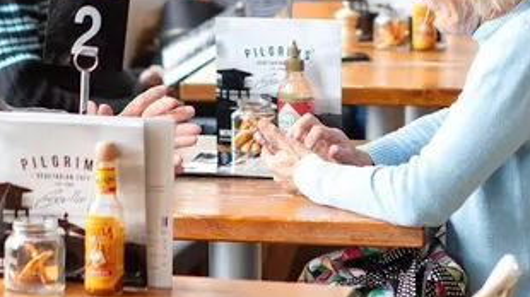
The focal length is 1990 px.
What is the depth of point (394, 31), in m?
4.461
